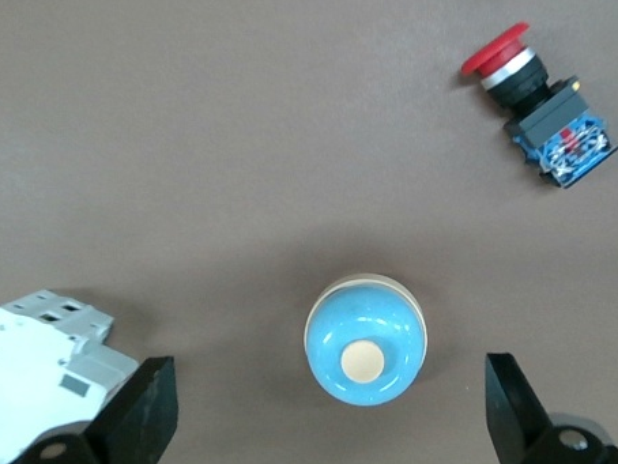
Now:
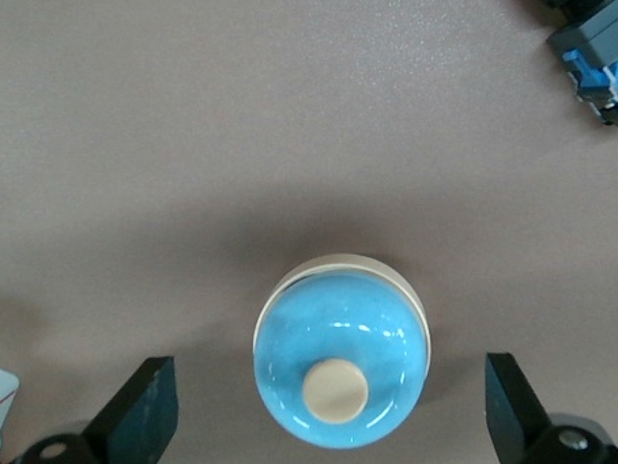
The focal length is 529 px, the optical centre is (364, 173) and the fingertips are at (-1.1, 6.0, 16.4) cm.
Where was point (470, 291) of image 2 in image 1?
[455, 299]
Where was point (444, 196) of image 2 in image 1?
[436, 232]
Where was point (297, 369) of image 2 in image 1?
[336, 350]
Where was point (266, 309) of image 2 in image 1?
[313, 310]
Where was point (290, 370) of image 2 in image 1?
[331, 351]
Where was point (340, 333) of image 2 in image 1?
[364, 325]
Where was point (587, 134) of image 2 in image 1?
[533, 190]
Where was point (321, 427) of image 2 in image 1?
[354, 389]
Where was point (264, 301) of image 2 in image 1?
[312, 305]
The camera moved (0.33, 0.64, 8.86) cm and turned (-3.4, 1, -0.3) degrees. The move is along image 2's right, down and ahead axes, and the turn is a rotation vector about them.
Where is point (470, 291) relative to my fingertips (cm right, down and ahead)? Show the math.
Same point in image 1: (455, 299)
Lens distortion: small
Without the rotation = (455, 299) rotated by (3.4, -1, 0.3) degrees = (444, 266)
Shift in x = 444 - 470 = -26 px
Pixels from centre = 444 - 364 = 80 px
Depth = (focal length · move right - pixels from centre · move ahead) / shift = (529 · 0.33 - 80 · 8.86) / (-26) = (174.57 - 708.8) / (-26) = -534.23 / (-26) = 20.5 cm
Right of the camera = (x - centre x) · depth / focal length = (470 - 364) · 20.5 / 529 = 4.1 cm
Down from the camera = (y - centre y) · depth / focal length = (291 - 173) · 20.5 / 529 = 4.6 cm
From the fingertips = (right, down, depth) - fingertips = (4.1, 4.6, 20.5) - (-1.1, 6.0, 16.4) = (5.2, -1.4, 4.1) cm
Would the fingertips close on that exact spot? no
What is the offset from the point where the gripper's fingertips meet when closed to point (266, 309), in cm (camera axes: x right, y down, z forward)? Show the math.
Same point in image 1: (313, 310)
Lens distortion: small
Without the rotation = (313, 310) rotated by (3.4, -1, 0.3) degrees = (304, 277)
Shift in x = 304 - 266 = 38 px
Pixels from centre = 304 - 364 = -60 px
Depth = (focal length · move right - pixels from centre · move ahead) / shift = (529 · 0.33 - (-60) · 8.86) / 38 = (174.57 - (-531.6)) / 38 = 706.17 / 38 = 18.6 cm
Right of the camera = (x - centre x) · depth / focal length = (266 - 364) · 18.6 / 529 = -3.4 cm
Down from the camera = (y - centre y) · depth / focal length = (309 - 173) · 18.6 / 529 = 4.8 cm
From the fingertips = (right, down, depth) - fingertips = (-3.4, 4.8, 18.6) - (-1.1, 6.0, 16.4) = (-2.3, -1.2, 2.2) cm
Would the fingertips close on that exact spot? no
